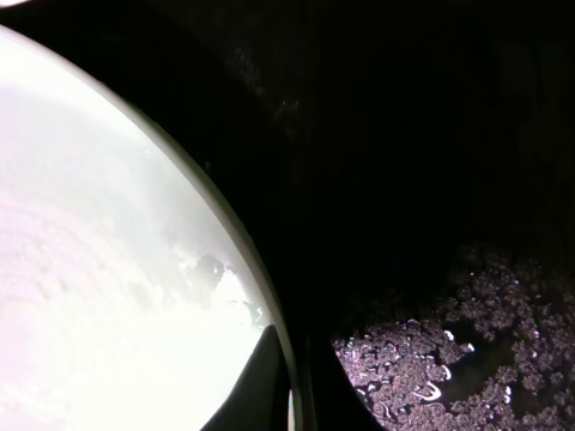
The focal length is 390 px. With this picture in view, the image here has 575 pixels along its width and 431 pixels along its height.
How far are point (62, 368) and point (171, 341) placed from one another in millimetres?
43

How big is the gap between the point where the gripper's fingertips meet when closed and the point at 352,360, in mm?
18

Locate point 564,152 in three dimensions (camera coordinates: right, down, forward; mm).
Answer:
(54, -12, 75)

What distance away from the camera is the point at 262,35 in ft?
0.273

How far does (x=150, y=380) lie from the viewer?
11.2 centimetres

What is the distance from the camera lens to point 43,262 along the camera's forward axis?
11.0cm

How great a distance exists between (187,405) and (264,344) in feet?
0.155

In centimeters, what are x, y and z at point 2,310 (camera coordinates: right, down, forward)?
(-8.8, 2.9, 11.9)

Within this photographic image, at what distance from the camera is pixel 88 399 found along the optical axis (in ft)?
0.395

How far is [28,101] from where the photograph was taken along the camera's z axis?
0.097 metres

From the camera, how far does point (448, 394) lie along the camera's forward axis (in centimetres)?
9.7

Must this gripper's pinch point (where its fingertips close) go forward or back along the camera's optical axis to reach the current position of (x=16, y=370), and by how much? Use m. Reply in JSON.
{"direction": "forward", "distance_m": 0.030}

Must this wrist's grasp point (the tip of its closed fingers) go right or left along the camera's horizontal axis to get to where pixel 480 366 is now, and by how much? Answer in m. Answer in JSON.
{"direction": "right", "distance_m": 0.046}

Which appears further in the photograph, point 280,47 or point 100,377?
point 100,377

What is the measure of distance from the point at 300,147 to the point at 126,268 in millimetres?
56

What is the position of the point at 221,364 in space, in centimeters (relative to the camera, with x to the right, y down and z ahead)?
(-1.8, 4.0, 10.4)

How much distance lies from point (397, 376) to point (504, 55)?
7.7 cm

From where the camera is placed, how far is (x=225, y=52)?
0.282ft

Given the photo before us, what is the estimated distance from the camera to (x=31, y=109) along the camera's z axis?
97mm

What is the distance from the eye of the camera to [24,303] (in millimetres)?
116

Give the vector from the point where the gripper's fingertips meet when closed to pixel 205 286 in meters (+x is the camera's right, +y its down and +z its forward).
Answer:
(-0.021, -0.017, 0.002)

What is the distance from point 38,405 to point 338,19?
14.6 cm
